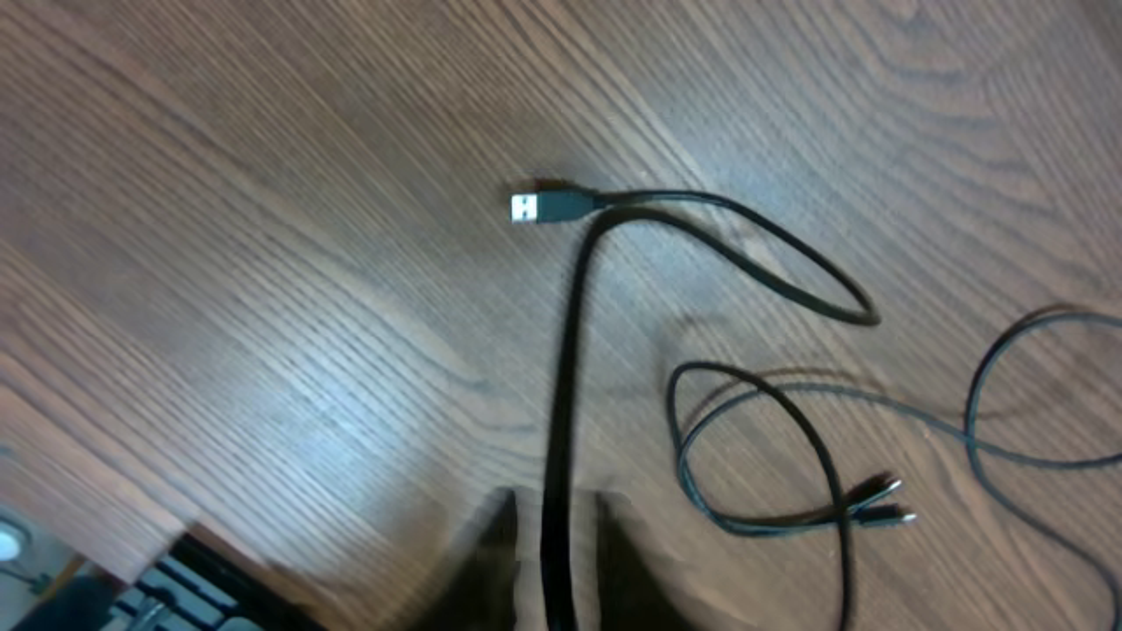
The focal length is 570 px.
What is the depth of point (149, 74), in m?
0.269
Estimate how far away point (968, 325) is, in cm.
31.7
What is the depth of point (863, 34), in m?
0.271
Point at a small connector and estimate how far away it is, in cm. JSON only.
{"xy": [554, 204], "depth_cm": 28.9}
